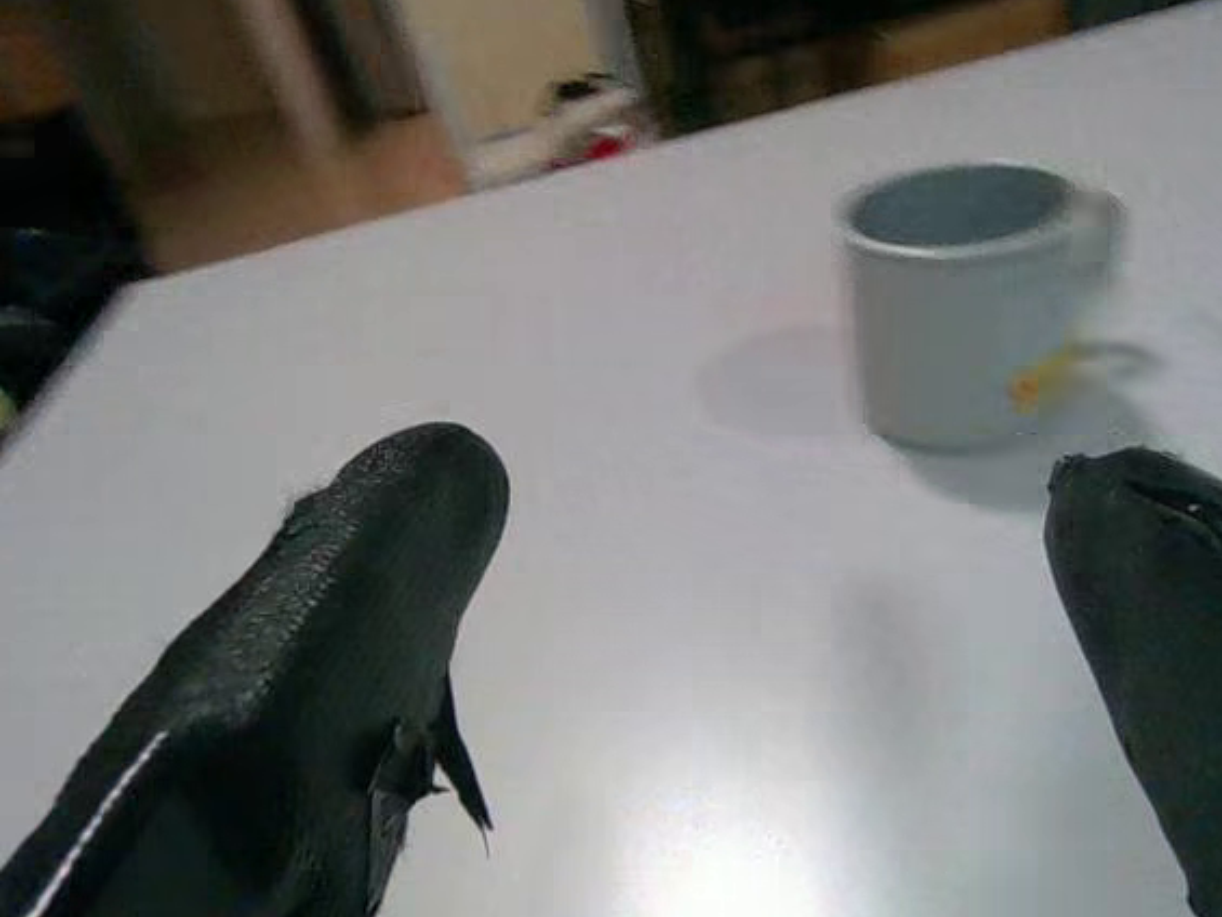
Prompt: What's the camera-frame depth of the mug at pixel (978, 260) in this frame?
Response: Its depth is about 25.2 centimetres.

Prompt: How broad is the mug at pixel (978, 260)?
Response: Around 7.6 centimetres across.

